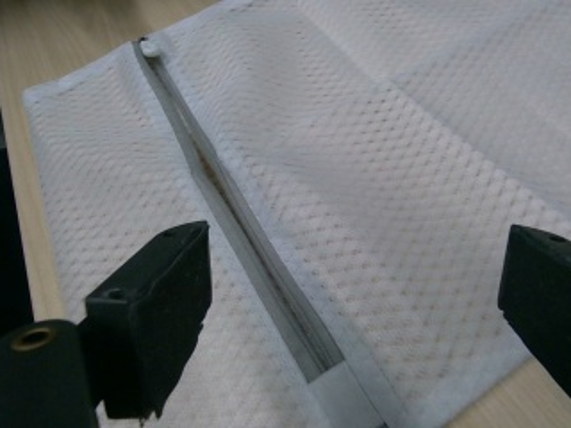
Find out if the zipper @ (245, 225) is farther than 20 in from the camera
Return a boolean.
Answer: false
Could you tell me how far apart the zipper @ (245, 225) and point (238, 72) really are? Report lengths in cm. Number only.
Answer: 10.9
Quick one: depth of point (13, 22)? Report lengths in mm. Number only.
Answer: 324
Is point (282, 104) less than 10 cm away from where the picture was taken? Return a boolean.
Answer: false
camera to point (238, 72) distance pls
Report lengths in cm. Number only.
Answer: 24.0
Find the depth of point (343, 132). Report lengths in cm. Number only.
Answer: 20.4
